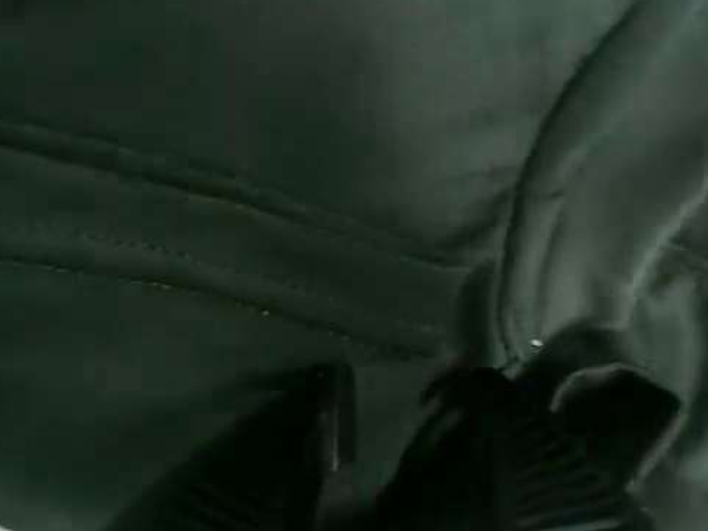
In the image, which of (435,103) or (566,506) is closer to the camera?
(566,506)

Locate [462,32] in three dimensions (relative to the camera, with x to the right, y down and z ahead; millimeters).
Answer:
(20, -42, 120)

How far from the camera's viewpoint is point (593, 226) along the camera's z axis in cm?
13.0

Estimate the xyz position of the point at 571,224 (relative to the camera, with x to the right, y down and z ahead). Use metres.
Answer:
(0.044, -0.008, 0.131)

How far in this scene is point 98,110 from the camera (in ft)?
0.413

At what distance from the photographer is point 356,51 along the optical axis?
121 millimetres

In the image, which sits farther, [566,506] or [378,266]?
[378,266]

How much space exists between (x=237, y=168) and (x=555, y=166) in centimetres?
6.2

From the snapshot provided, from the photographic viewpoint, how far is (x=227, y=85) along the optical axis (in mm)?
125

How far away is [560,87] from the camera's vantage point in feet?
0.414

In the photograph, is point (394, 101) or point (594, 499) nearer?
point (594, 499)

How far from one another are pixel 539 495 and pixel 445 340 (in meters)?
0.049

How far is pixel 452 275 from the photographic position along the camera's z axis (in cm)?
13.5

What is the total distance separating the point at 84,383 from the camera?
13.3 cm

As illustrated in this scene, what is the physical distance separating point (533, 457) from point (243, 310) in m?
0.066

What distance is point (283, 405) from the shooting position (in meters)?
0.119

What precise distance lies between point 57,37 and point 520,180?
8.8 cm

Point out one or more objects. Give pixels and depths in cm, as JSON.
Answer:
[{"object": "dark green shirt", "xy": [272, 136], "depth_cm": 12.8}]
